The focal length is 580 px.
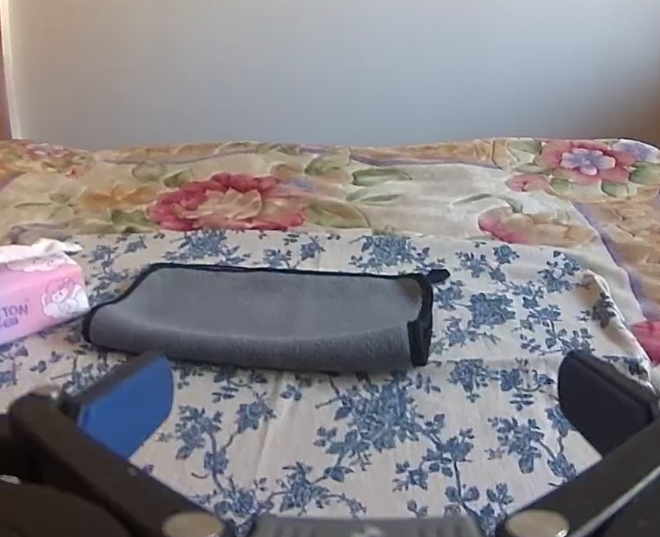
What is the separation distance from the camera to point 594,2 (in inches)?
61.08

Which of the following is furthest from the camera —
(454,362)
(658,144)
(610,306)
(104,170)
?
(658,144)

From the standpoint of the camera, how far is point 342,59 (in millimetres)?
1758

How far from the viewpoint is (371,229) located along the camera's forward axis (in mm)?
753

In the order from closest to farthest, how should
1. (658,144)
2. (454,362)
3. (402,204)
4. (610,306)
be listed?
(454,362) → (610,306) → (402,204) → (658,144)

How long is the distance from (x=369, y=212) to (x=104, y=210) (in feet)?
1.40

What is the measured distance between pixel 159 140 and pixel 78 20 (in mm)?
542

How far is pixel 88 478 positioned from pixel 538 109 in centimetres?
187.3

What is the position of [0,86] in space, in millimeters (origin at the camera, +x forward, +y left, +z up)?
(1863, 1250, 648)

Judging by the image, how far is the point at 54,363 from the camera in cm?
47.0

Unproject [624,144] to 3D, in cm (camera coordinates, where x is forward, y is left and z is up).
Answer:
(102.0, -57.4, 23.6)

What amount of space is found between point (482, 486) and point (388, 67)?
1.60 meters

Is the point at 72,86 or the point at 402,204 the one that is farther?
the point at 72,86

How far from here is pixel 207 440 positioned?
0.39 meters

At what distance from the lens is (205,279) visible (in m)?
0.60

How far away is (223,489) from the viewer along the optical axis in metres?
0.35

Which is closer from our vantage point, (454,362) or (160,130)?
(454,362)

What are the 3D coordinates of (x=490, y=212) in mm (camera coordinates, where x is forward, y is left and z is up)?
(835, -235, 80)

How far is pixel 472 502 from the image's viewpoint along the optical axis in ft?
1.07

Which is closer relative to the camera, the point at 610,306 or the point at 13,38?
the point at 610,306

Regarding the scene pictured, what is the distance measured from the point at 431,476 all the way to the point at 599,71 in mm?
1687

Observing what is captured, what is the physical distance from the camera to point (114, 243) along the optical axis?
0.72 metres

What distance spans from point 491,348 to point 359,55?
1459 mm
